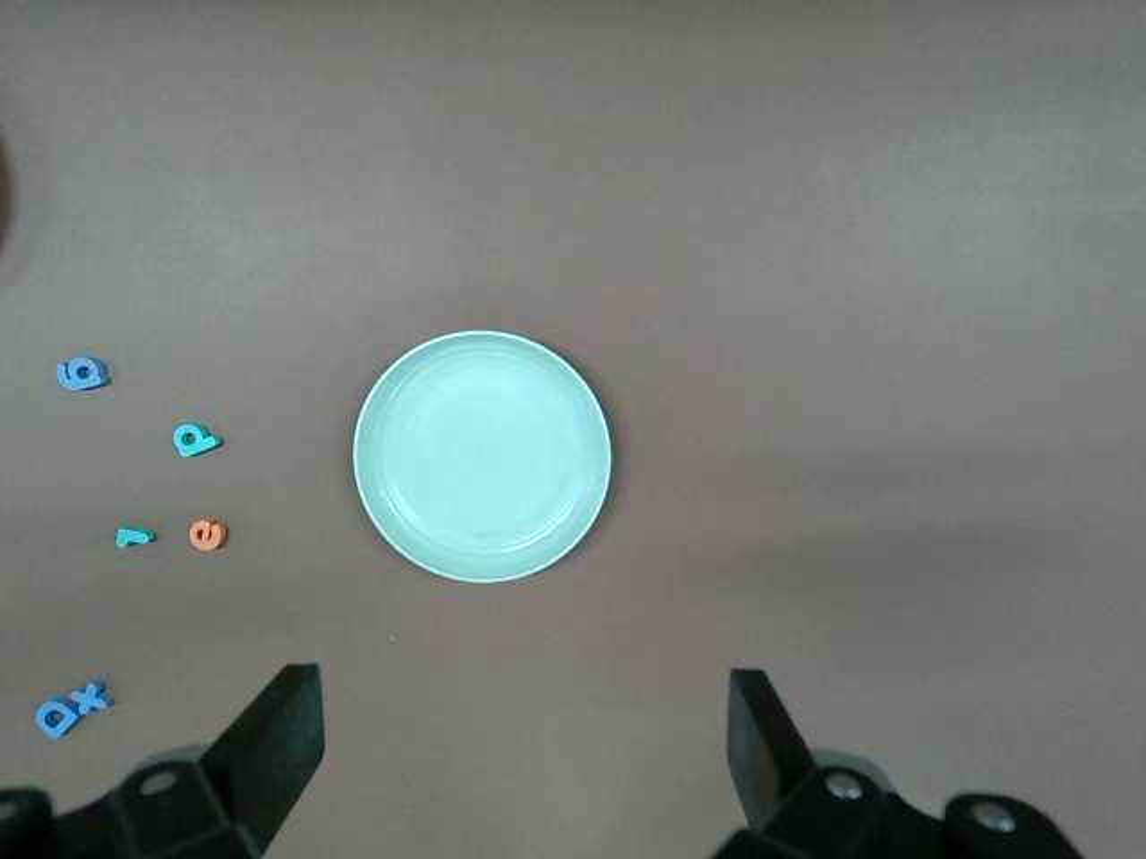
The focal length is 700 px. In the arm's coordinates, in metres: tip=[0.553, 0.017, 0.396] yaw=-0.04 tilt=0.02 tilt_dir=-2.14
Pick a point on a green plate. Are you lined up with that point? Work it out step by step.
Green plate: at (484, 457)
Where the gripper would land: (563, 443)
Gap right in the picture ≈ -0.063 m
Gap up in the picture ≈ -0.011 m
Picture right, in the arm's axes = (cos(yaw), sin(yaw)) = (cos(-0.04), sin(-0.04)) = (0.999, -0.040)
Picture up, in the arm's axes = (-sin(yaw), cos(yaw)) = (0.040, 0.999)
Move = gap right × picture right + gap up × picture up = -0.063 × (0.999, -0.040) + (-0.011) × (0.040, 0.999) = (-0.063, -0.008) m
Goal = tip + move = (0.553, 0.017) + (-0.063, -0.008) = (0.490, 0.009) m
Length of the move = √((-0.063)² + (-0.008)²) = 0.064 m
Lined up (within 0.02 m)? 0.064 ≥ 0.02, so no
